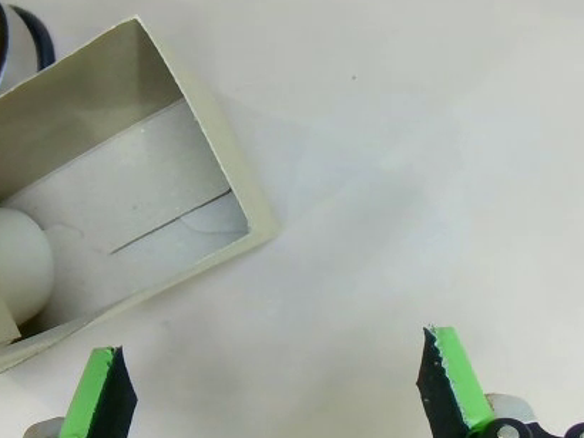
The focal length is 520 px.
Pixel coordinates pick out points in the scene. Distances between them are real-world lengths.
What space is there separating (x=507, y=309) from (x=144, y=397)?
0.605 ft

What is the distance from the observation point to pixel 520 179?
0.764ft

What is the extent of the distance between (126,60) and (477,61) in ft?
0.545

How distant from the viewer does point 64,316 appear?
249 mm

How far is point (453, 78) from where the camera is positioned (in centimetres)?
23.9

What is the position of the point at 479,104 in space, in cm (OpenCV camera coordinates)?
(9.2, -5.5, 23.7)

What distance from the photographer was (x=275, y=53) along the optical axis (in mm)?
248

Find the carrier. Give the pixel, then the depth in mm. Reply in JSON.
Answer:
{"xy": [117, 172], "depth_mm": 251}

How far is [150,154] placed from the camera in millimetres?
250

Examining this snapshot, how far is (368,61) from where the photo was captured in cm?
24.3

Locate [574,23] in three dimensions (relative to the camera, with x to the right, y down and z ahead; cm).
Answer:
(15.2, -10.3, 23.4)

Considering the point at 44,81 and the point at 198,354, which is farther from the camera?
the point at 198,354

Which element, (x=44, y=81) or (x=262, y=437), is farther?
(x=262, y=437)

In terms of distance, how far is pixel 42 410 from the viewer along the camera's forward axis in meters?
0.249

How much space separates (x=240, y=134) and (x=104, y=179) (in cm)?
7.4

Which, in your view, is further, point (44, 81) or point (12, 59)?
point (12, 59)

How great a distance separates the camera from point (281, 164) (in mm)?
244

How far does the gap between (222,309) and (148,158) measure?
83 millimetres
